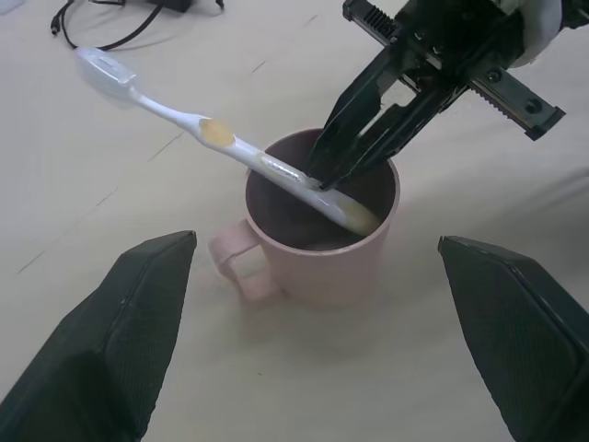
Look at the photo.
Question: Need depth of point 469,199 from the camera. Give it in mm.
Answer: 285 mm

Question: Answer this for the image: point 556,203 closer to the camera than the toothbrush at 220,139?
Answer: no

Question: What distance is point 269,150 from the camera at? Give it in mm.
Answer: 213 mm

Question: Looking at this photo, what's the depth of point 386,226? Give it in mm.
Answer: 183 mm

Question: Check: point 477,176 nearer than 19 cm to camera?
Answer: no

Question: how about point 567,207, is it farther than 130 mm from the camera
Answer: yes

